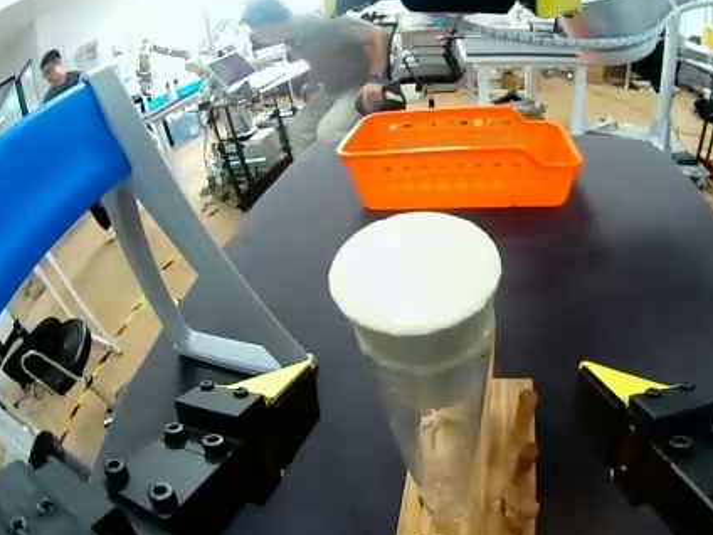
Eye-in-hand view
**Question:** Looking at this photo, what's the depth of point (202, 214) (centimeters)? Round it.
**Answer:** 237 cm.

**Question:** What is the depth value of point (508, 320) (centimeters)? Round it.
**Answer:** 29 cm.

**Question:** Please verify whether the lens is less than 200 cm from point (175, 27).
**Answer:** No.

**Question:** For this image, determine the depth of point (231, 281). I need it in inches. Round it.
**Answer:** 9 in.

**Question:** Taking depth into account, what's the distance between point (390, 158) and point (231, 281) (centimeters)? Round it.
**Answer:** 24 cm.

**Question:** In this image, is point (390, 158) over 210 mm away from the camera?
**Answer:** Yes.

